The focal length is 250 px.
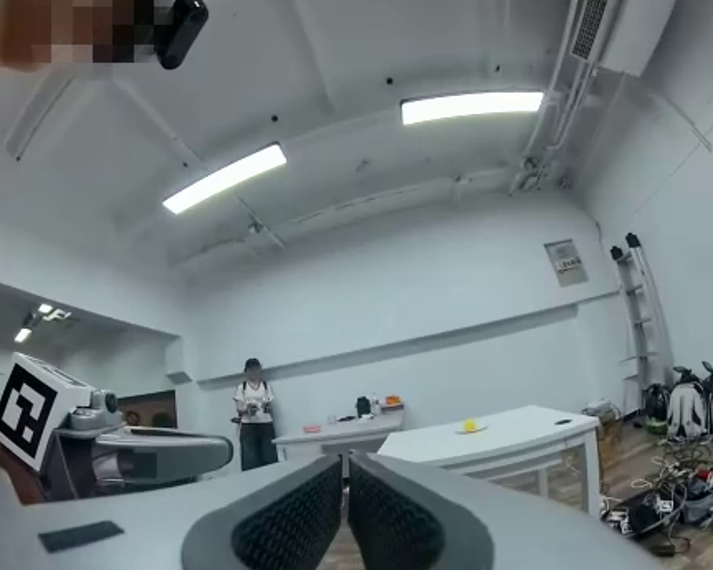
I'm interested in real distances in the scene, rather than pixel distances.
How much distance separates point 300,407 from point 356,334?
1.114 metres

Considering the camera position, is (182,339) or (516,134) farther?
(182,339)

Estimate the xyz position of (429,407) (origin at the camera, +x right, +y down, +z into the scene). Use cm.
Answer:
(80.0, 129.1, 242.9)

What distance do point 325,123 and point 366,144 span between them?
540 mm

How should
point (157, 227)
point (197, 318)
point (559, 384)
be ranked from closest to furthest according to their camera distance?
point (559, 384) → point (157, 227) → point (197, 318)

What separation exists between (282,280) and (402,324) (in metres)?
1.672

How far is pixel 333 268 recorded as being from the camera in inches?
124.44

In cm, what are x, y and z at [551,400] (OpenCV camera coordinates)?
(217.3, 117.8, 217.5)

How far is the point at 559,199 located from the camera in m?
2.917

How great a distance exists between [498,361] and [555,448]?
2.069 m

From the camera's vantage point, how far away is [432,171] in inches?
111.43

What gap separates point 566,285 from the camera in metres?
2.517

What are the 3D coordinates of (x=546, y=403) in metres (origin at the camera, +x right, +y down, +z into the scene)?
(2.108, 1.211, 2.174)

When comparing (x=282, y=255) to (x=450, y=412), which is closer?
(x=450, y=412)

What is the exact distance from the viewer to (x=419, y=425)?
237.4 centimetres

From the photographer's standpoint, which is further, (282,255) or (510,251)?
(282,255)

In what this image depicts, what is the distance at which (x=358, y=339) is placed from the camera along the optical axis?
2.776 metres

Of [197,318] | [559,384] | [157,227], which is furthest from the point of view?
[197,318]

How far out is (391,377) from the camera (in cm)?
262.5

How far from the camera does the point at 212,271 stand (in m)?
3.593

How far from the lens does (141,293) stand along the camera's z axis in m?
2.630

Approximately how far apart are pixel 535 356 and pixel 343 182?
2.966m

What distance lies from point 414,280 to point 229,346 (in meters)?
2.558
